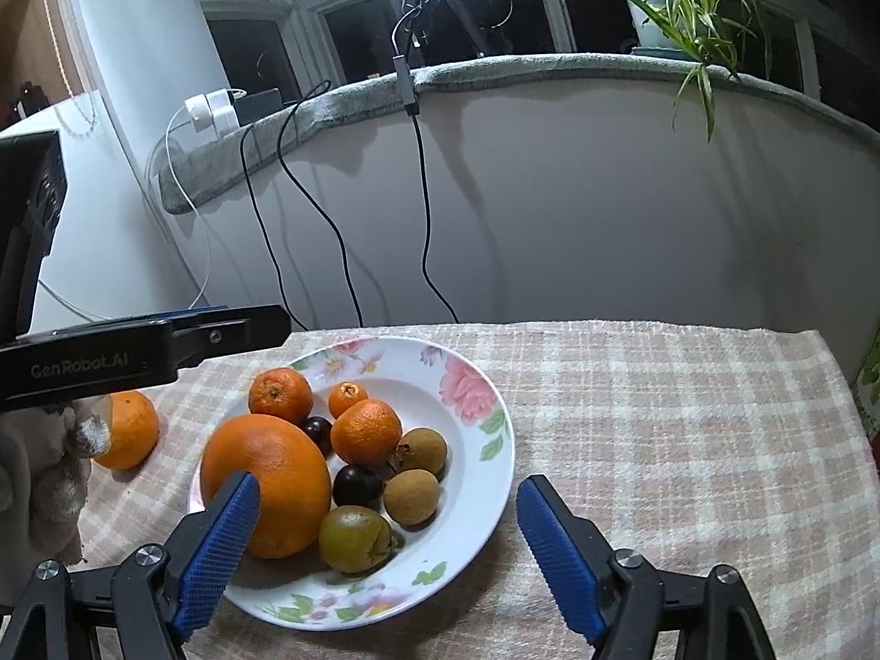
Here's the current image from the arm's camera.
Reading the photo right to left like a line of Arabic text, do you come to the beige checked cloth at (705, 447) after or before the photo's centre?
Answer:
before
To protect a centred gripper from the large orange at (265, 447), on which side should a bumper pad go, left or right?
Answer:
left
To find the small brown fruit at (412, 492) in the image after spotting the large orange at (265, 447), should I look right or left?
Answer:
right
